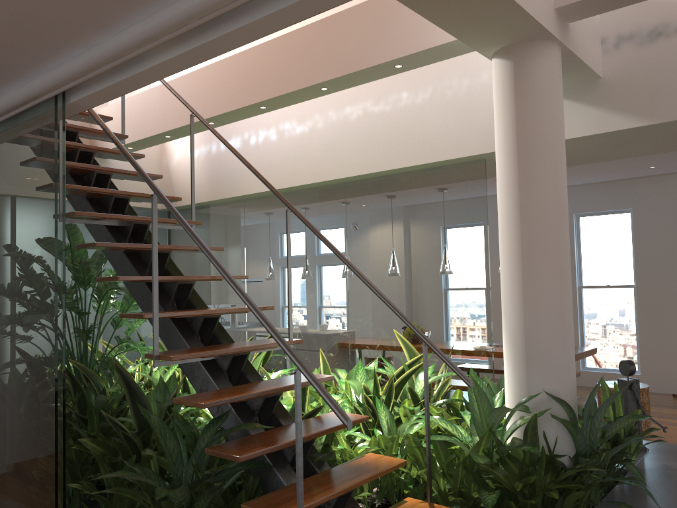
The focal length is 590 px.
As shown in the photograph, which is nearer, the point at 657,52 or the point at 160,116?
the point at 657,52

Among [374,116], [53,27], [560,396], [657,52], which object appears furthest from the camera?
[374,116]

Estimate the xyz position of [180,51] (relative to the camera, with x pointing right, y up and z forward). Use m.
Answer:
(-0.55, 0.71, 2.04)

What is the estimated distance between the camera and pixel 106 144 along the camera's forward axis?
17.3 ft

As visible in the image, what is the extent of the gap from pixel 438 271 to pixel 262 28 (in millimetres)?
2581

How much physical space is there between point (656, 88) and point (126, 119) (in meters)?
4.02

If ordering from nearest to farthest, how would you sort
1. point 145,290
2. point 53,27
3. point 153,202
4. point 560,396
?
point 53,27
point 153,202
point 560,396
point 145,290

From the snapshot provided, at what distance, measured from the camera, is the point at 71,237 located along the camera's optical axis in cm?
405

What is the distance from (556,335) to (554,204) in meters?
0.60

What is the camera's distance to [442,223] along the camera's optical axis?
13.4 feet

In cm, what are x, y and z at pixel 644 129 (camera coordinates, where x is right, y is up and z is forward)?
(169, 69, 324)

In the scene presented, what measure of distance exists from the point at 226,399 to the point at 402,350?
7.19 ft

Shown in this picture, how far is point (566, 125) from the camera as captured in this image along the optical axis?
11.2 feet

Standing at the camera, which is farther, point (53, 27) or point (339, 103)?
point (339, 103)

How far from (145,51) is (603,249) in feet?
23.5

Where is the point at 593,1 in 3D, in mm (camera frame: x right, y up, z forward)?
(1157, 1145, 2661)

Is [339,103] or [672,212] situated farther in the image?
[672,212]

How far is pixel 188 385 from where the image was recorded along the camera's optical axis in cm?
385

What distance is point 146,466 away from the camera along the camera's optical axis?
252 cm

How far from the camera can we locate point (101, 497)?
2.58 metres

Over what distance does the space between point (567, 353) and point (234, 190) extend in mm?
3431

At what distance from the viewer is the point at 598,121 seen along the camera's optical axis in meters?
3.31

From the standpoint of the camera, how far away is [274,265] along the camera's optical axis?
5.16 metres
